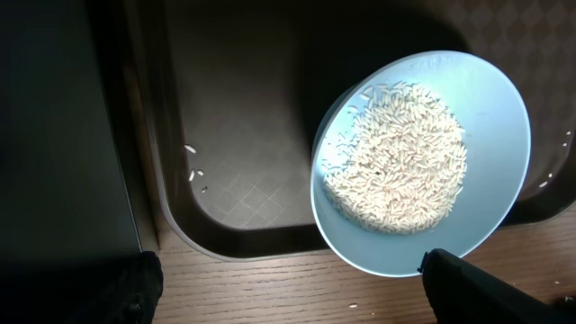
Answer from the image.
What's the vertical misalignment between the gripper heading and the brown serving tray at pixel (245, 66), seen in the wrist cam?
About 49 mm up.
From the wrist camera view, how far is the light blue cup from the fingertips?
It's 135 mm.
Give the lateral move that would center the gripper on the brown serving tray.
24 mm to the left or so.
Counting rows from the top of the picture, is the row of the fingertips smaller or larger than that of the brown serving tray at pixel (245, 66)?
The row number is larger for the fingertips.
